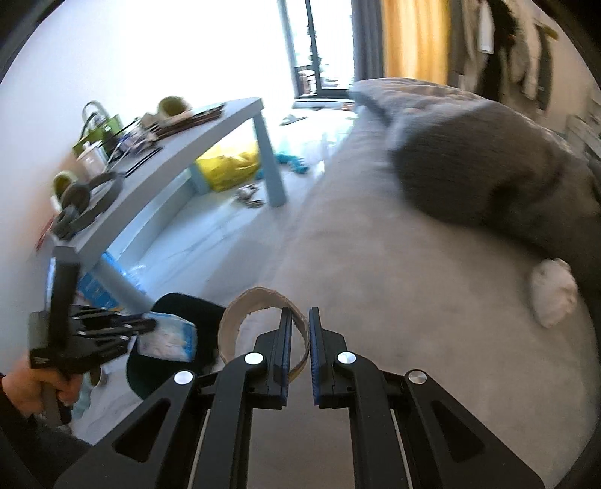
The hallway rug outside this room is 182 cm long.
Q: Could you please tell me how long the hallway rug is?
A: The hallway rug is 182 cm long.
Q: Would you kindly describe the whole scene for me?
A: This is a bedroom with a large grey-covered bed on the right and a cluttered grey-blue table along the left wall. In the foreground, a black gripper is at a beige ring, while a hand at the left works a second gripper holding a blue and white packet near a black bin. Curtains, a bright window and hanging clothes can be seen at the back.
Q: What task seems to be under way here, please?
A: Putting rubbish into a bin
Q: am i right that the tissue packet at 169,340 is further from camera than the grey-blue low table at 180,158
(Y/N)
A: N
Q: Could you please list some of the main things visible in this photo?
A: Bed, table, headphones, bin, packet, cardboard ring, curtains, hanging clothes
